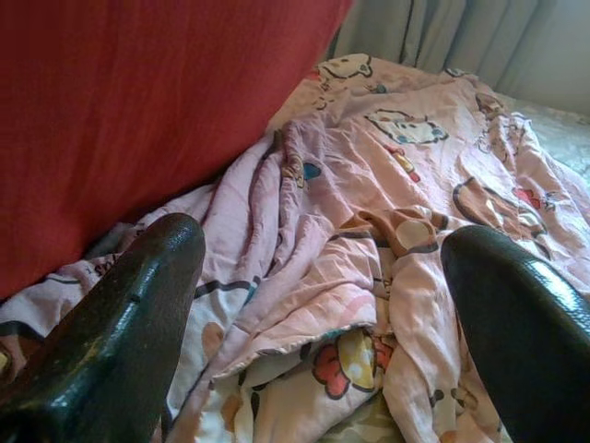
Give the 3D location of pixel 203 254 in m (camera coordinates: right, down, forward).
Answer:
(-0.027, 0.009, 0.106)

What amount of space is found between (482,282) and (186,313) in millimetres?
70

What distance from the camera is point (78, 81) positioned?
7.79 inches

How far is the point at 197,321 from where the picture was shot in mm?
356

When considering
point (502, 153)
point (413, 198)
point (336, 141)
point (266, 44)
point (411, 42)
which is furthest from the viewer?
point (411, 42)

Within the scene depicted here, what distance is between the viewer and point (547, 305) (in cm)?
6.4

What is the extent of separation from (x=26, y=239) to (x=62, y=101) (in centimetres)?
11.3

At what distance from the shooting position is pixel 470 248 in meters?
0.088

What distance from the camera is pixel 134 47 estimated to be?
22.2cm

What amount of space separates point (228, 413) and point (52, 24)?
0.284 meters

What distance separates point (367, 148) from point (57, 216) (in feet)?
1.987

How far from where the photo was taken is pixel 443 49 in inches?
53.26

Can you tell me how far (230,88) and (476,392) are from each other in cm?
41.1

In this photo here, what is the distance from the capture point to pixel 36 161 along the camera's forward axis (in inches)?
8.27

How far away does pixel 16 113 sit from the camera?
174 millimetres

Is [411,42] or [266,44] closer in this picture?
[266,44]

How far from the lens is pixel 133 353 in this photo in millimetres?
62

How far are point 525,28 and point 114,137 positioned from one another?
4.778 ft

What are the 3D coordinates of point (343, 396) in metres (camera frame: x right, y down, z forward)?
(0.044, 0.168, 0.358)

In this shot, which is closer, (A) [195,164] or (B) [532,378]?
(B) [532,378]

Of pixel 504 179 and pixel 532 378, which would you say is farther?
pixel 504 179

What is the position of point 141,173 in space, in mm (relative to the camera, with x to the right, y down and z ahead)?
(-148, -45, 355)

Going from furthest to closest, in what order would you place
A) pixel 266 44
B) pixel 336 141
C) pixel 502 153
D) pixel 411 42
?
pixel 411 42 → pixel 502 153 → pixel 336 141 → pixel 266 44
